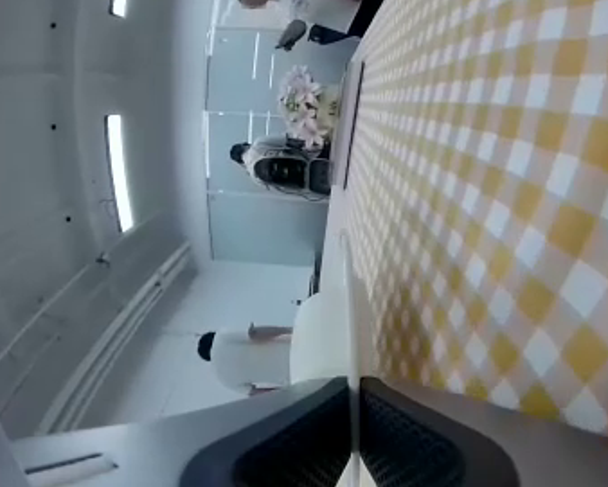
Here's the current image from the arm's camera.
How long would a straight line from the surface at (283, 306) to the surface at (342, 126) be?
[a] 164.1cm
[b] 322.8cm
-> b
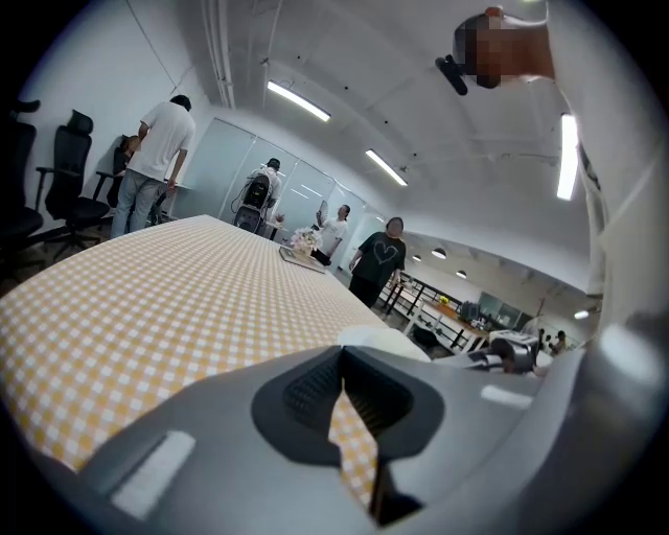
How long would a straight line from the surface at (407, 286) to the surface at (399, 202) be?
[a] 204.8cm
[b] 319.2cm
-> b
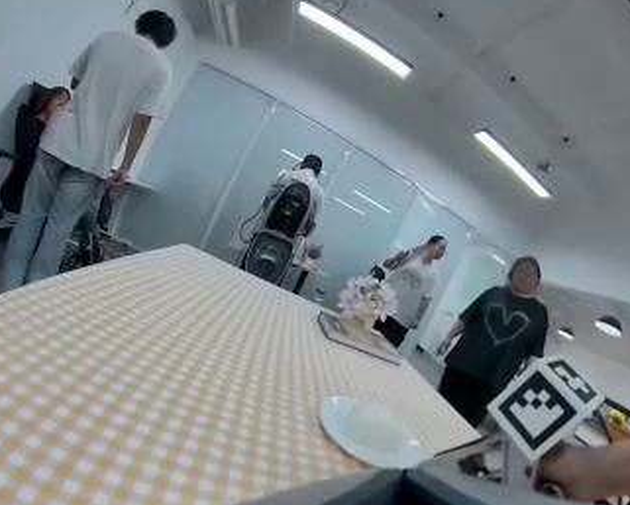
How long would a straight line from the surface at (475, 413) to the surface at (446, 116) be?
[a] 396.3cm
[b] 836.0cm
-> a
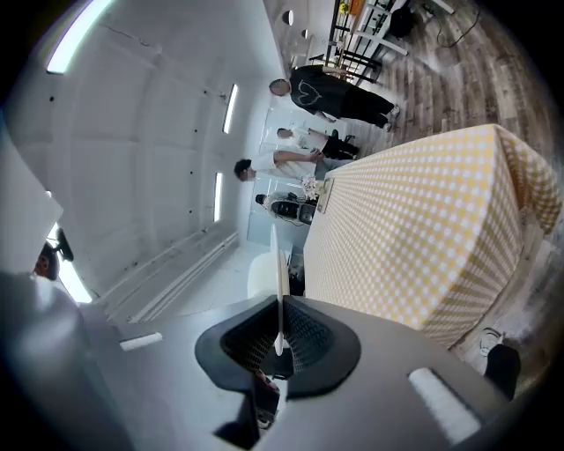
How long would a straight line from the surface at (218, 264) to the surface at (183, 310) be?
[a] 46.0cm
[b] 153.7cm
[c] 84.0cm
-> b
